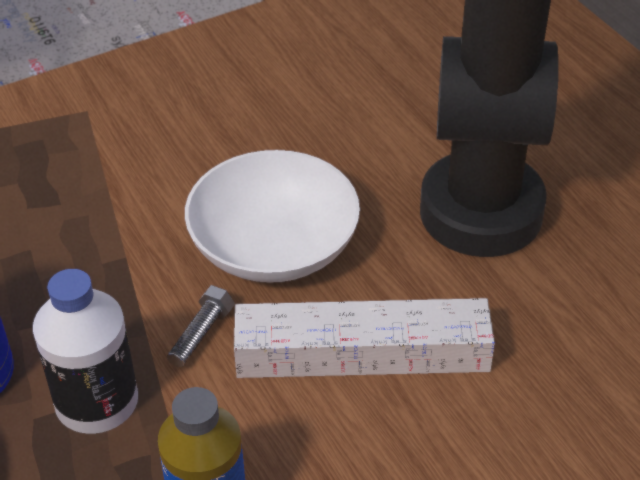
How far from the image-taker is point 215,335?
988mm

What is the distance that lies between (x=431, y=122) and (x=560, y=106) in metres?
0.130

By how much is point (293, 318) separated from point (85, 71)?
1.395 ft

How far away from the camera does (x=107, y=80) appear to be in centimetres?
122.1

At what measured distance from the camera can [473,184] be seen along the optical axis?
1015 mm

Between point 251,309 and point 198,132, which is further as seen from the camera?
point 198,132

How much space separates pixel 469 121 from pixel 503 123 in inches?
1.04

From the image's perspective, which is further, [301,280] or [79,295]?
[301,280]

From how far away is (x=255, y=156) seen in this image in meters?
1.077

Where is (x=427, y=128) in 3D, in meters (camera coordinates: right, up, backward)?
(0.103, 0.107, -1.165)

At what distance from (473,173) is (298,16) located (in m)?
0.373

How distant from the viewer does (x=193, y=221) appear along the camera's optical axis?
1034mm

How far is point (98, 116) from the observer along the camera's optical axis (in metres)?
1.182

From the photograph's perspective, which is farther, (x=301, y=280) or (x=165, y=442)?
(x=301, y=280)

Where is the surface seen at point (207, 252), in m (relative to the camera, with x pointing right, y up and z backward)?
(-0.092, -0.010, -0.993)

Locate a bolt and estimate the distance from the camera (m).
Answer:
(201, 324), 0.971 m

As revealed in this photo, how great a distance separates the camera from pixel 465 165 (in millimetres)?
1007

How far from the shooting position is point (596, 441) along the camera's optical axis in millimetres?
912
